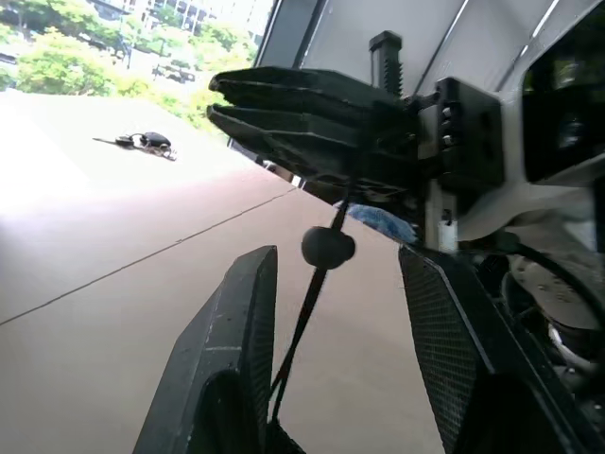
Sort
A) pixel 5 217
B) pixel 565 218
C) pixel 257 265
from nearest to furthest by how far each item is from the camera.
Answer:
pixel 257 265
pixel 565 218
pixel 5 217

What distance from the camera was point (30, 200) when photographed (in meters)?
0.344

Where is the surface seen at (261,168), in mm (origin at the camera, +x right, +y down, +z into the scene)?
(-80, -113, 712)

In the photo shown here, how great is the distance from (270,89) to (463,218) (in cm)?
9.0

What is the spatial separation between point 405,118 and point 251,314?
0.316 feet

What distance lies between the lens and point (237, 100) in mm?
114

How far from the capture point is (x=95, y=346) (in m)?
0.243

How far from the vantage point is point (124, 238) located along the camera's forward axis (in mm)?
352

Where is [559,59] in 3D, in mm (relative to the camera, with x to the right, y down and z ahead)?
(84, -55, 120)

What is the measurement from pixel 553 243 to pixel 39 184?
43.6 centimetres

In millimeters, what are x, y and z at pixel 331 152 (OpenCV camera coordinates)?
(9, -25, 123)

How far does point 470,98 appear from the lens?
129mm

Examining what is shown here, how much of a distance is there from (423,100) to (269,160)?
0.199 feet

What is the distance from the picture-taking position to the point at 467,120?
127 millimetres

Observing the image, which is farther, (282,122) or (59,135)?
(59,135)

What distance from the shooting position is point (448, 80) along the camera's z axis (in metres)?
0.128

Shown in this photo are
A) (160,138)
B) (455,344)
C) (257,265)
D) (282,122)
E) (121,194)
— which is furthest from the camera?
(160,138)

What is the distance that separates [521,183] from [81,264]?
312 millimetres

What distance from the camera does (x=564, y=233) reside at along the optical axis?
16.3 cm

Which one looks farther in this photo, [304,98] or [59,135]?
[59,135]

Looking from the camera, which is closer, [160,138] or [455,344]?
[455,344]

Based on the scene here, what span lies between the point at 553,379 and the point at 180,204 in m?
0.444

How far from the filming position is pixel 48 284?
0.269m
